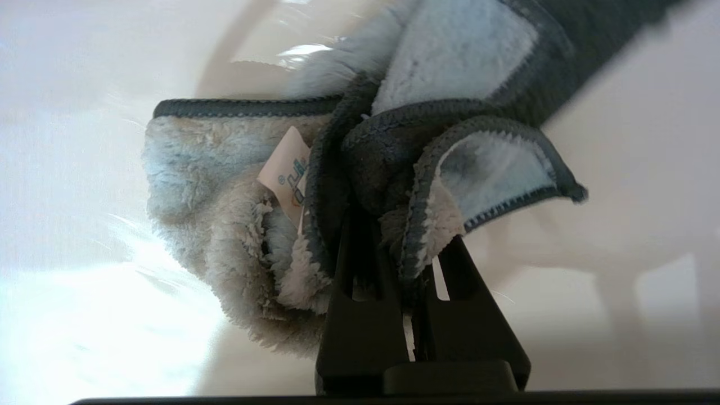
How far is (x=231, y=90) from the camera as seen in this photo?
146 millimetres

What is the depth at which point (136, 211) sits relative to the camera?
161mm
